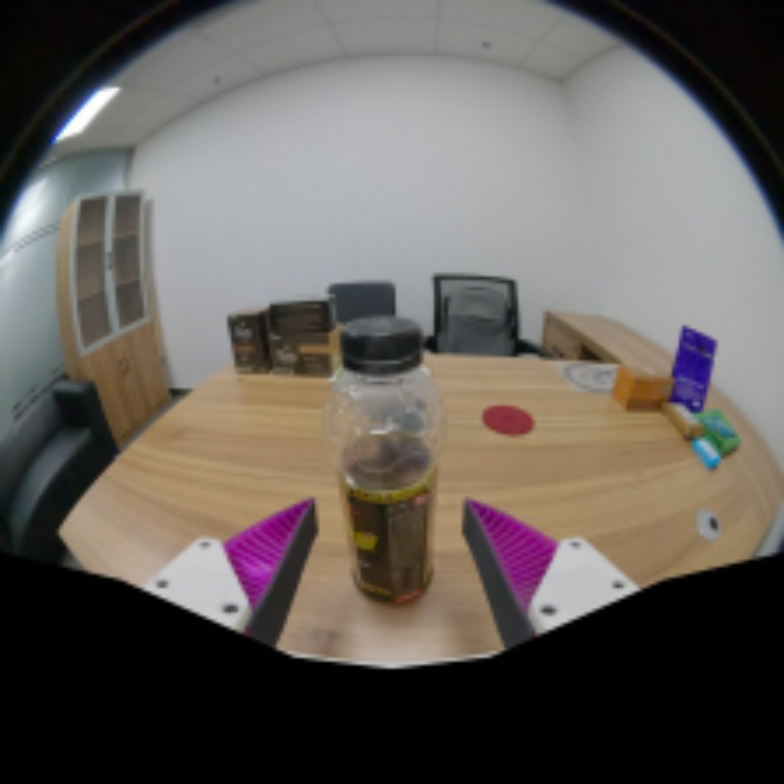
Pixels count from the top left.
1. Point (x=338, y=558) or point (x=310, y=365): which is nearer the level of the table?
point (x=338, y=558)
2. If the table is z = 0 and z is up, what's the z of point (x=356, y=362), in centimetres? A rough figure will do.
21
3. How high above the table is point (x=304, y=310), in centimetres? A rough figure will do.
15
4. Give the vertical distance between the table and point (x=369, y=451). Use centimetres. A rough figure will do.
17
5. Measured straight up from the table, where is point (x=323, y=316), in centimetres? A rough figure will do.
13
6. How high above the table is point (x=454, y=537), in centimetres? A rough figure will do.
0
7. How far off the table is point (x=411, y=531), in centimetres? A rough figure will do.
10
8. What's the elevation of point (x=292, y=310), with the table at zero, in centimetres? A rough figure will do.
15
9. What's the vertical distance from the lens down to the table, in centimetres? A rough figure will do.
26
